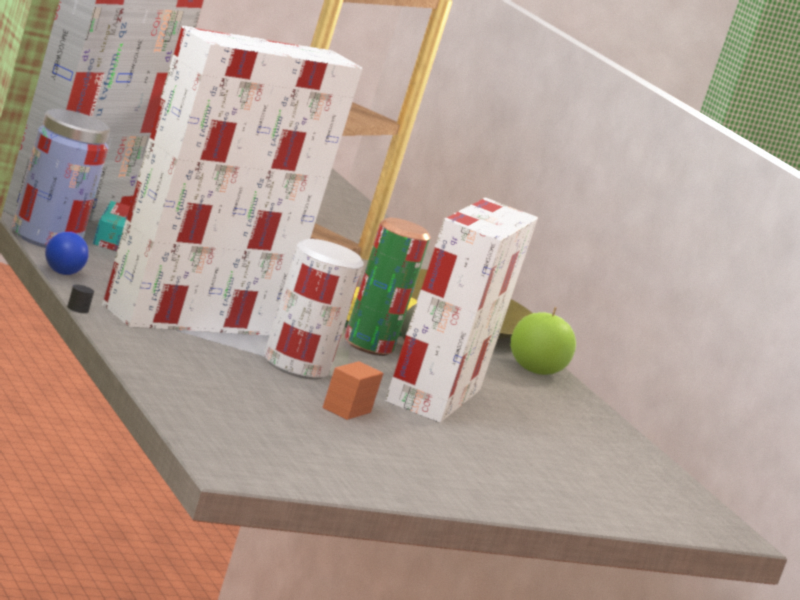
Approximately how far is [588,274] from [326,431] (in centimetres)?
85.5

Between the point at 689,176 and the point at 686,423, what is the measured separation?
0.294m

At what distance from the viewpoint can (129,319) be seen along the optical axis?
7.254 ft

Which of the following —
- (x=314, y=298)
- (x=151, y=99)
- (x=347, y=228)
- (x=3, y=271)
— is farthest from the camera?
(x=3, y=271)

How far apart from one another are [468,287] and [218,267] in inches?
9.72

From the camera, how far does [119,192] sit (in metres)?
2.537

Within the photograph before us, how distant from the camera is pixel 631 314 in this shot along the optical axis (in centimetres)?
279.3

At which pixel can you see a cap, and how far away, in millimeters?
(80, 299), 2203 millimeters

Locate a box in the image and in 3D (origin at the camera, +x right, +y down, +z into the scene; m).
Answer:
[229, 182], at (-0.162, -0.112, 2.213)

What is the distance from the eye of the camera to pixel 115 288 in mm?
2233

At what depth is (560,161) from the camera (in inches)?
117.50

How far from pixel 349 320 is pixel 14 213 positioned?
376mm

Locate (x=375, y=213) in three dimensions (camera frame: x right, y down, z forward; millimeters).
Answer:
(-28, -100, 2697)

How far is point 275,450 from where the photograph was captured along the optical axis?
2.015 m

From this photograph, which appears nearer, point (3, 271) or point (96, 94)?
point (96, 94)

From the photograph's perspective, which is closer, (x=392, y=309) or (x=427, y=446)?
(x=427, y=446)

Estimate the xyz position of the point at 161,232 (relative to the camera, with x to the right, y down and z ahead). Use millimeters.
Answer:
(-224, -64, 2189)

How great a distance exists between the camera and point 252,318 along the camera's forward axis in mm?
2297

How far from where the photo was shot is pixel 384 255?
7.667 ft
